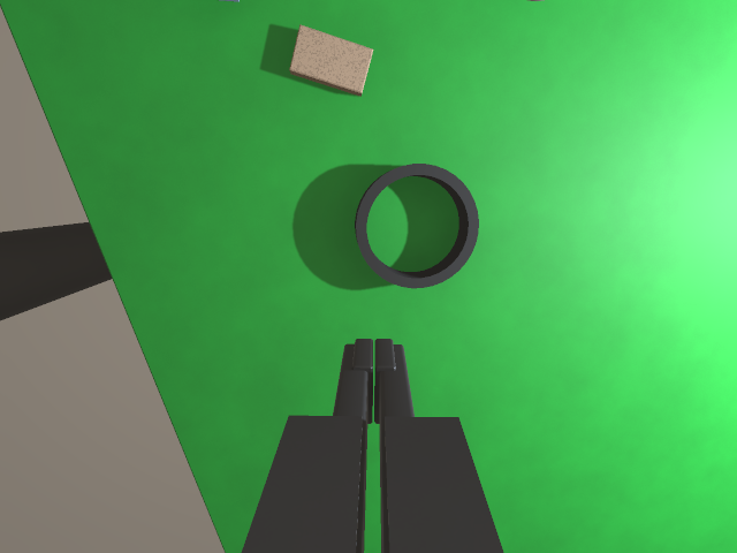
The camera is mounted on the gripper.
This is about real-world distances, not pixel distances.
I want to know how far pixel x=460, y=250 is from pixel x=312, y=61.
17.2 cm.

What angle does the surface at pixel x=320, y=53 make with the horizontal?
0°.

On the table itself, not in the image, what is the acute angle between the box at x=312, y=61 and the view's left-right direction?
16°.

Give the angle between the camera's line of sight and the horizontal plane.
78°.

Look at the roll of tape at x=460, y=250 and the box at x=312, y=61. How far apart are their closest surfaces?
5.7 cm.

